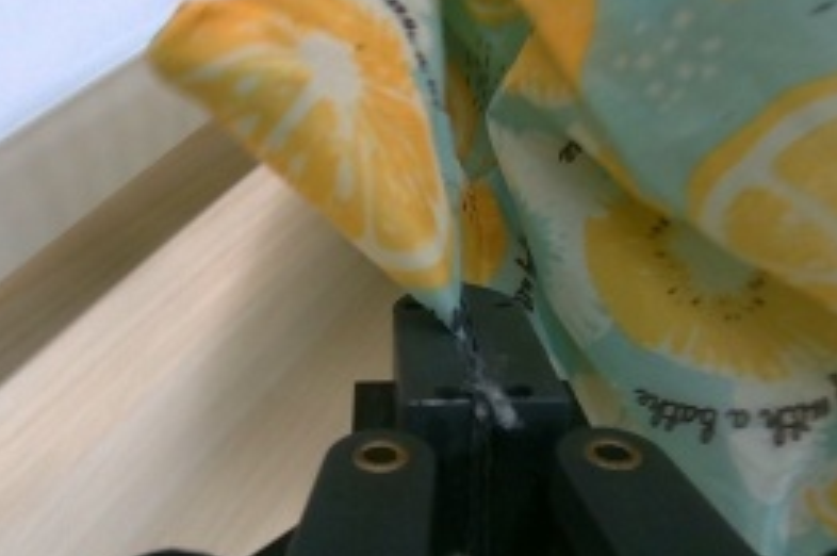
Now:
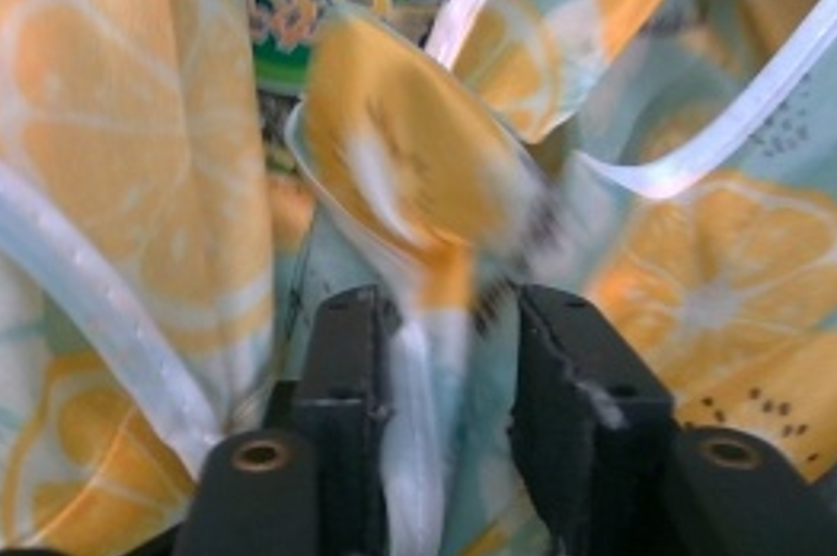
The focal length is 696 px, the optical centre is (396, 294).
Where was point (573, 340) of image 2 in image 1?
on the gripper
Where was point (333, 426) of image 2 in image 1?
on the gripper
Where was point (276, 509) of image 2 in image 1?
on the gripper
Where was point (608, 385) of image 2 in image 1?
on the gripper
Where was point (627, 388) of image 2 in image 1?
on the gripper
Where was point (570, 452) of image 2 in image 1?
on the gripper
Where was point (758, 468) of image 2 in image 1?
on the gripper
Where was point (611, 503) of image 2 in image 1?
on the gripper
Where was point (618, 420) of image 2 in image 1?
on the gripper
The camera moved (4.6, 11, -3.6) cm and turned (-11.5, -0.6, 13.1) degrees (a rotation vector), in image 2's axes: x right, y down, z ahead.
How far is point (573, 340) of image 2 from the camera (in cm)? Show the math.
Same point in image 1: it moves with the camera, so can't triangulate
Estimated depth: about 8.6 cm
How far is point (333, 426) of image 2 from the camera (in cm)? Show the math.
Same point in image 1: it moves with the camera, so can't triangulate
Estimated depth: about 7.7 cm
